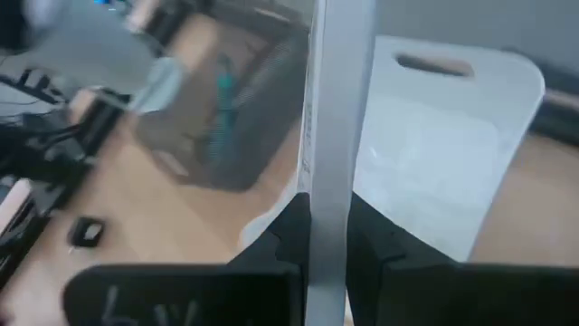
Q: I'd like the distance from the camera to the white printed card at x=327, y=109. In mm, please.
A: The camera is 76 mm from the white printed card at x=327, y=109.
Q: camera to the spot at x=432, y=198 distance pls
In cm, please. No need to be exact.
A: It's roughly 24 cm from the lens.
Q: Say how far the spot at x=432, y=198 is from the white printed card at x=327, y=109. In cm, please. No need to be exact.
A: 20 cm
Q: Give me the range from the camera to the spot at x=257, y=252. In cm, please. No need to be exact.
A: The spot at x=257, y=252 sits about 6 cm away.
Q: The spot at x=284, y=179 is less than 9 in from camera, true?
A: No.
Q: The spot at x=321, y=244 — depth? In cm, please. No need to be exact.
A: The depth is 8 cm.
